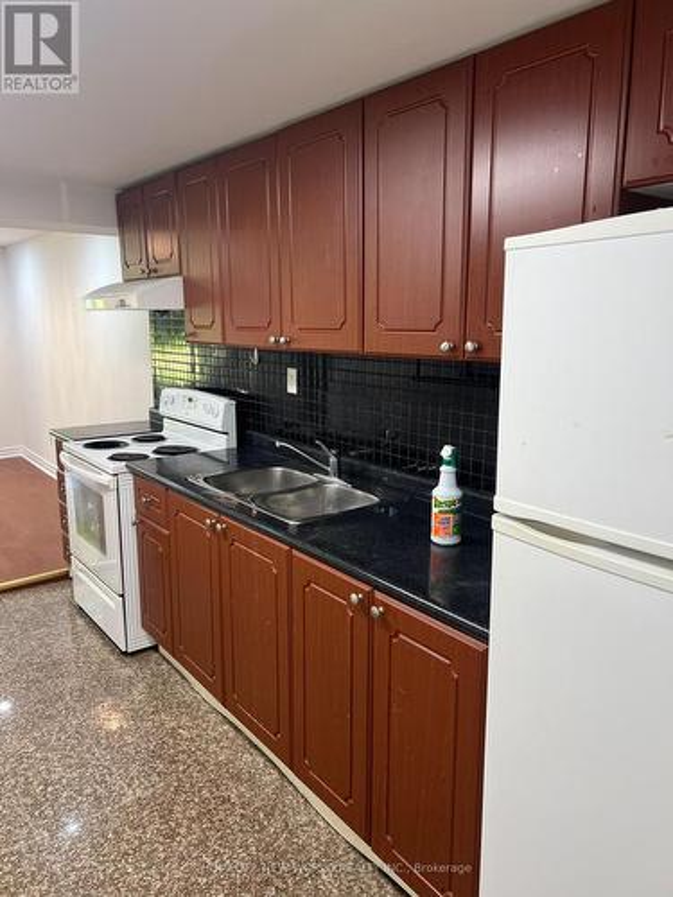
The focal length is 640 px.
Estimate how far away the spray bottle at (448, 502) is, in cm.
177.3
